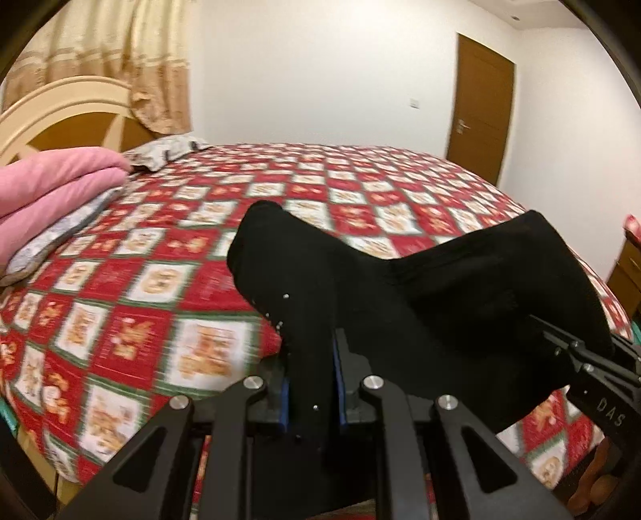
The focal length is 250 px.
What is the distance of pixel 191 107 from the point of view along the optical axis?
153.5cm

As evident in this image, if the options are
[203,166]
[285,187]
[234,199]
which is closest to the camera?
[234,199]

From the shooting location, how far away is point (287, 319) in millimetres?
110

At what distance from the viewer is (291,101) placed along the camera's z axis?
1.828 meters

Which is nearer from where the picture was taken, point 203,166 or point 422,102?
point 203,166

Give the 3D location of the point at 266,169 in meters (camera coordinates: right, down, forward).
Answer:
(-0.150, -0.329, 0.725)

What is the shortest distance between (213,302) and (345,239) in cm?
22.7

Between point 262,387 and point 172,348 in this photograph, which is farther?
point 172,348

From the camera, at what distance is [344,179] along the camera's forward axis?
0.691 m

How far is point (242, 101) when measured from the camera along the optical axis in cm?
177.4

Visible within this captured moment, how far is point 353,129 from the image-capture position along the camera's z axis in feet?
6.640

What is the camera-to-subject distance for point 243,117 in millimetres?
1875

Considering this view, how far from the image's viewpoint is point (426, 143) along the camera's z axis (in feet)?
6.918

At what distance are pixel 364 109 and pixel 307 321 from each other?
243.4 cm

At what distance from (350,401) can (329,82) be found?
2445 millimetres

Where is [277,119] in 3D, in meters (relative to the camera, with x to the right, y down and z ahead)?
(-0.328, -1.406, 1.920)

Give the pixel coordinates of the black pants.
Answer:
[460,303]

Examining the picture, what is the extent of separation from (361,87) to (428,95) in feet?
2.332
